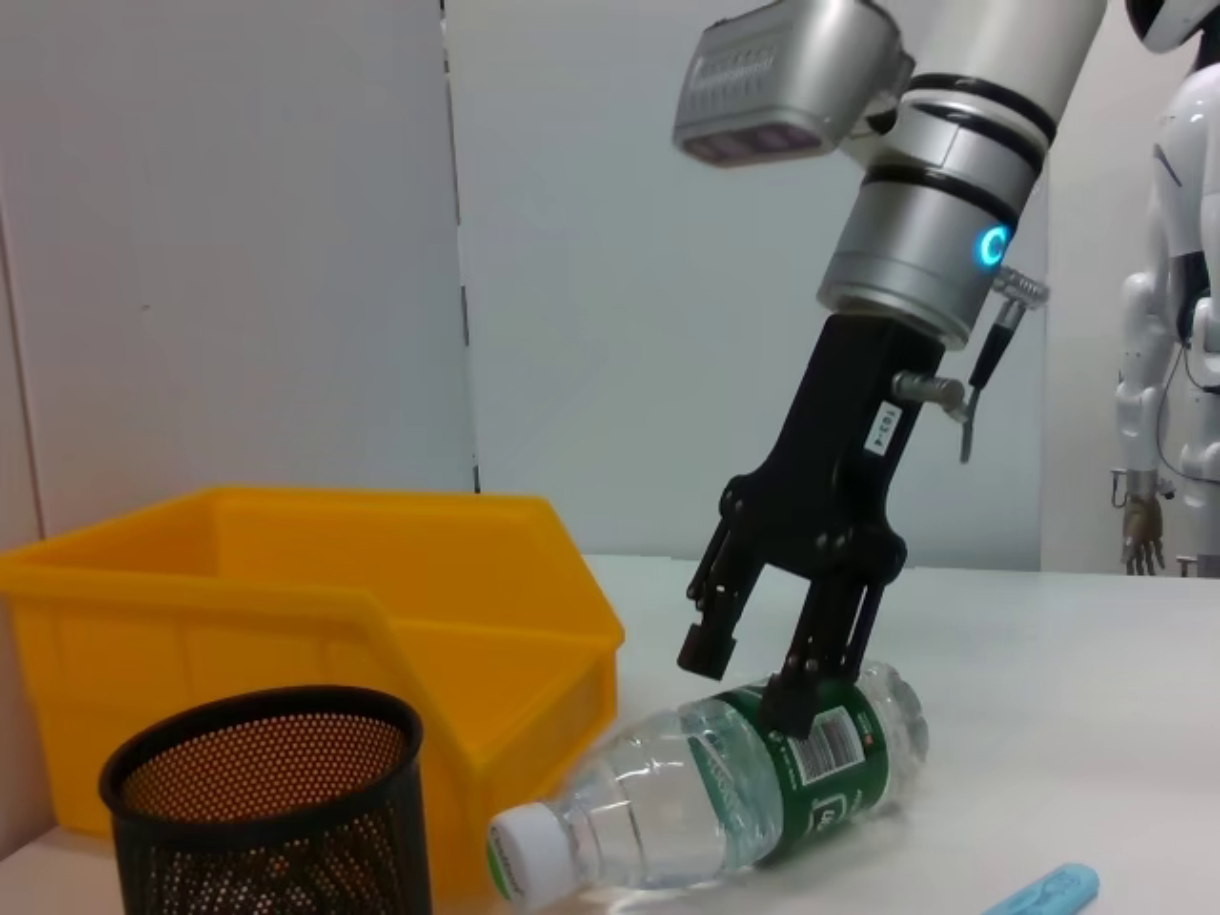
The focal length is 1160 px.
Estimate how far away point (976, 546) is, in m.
0.79
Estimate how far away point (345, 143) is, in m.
0.71
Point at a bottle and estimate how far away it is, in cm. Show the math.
Position in the image: (734, 782)
Opposite edges: (681, 706), (732, 873)
Apparent span = √((732 − 681)² + (873 − 706)²) = 175 px
Real span ≈ 6.0 cm
Depth = focal length × real span ÷ apparent span = 1160 × 6.0 ÷ 175 = 39.8 cm
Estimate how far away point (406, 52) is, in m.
0.78
